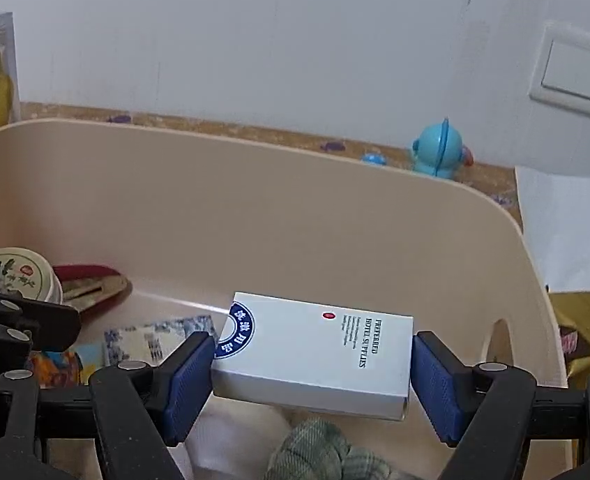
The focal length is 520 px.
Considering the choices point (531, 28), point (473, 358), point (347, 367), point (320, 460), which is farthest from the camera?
point (531, 28)

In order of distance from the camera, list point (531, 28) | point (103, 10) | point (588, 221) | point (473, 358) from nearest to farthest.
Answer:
point (473, 358)
point (588, 221)
point (531, 28)
point (103, 10)

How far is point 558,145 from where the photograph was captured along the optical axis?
1.731 ft

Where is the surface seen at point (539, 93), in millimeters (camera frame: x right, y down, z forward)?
(260, -155, 497)

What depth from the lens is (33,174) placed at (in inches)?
11.25

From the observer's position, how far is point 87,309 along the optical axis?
12.11 inches

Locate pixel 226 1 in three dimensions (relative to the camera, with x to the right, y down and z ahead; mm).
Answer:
(-73, -246, 497)

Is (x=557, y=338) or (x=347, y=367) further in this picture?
(x=557, y=338)

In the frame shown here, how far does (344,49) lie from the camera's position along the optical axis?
510mm

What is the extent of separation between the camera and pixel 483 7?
0.461m

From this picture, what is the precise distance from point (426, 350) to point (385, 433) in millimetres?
159

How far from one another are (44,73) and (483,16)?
51.1 cm

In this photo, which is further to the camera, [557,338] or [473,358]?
[473,358]

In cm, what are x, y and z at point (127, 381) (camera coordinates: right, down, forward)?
(-3.1, 2.7, 9.2)

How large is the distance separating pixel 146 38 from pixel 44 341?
453mm

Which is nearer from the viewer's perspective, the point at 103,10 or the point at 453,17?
the point at 453,17

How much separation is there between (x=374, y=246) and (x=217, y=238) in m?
0.089

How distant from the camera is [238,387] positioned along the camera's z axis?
0.128m

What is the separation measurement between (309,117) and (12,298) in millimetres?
439

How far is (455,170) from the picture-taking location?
0.476 metres

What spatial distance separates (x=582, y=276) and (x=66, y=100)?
58.4 cm

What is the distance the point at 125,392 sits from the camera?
0.287ft

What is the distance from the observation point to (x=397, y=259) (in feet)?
0.910
